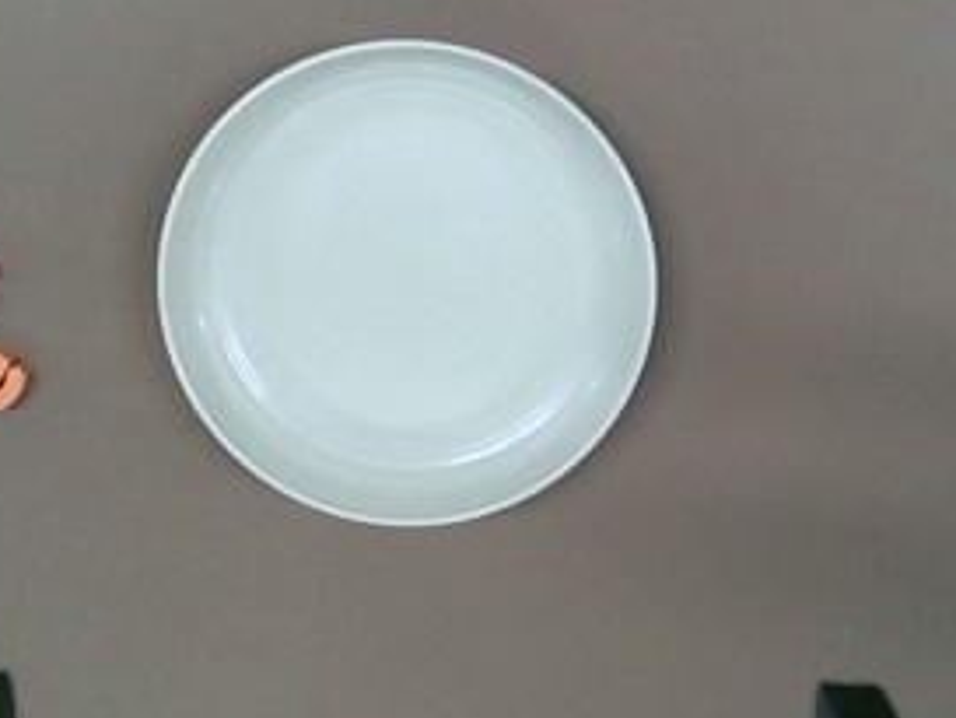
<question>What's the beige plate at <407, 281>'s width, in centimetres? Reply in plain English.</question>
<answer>I'd estimate 20 cm.</answer>
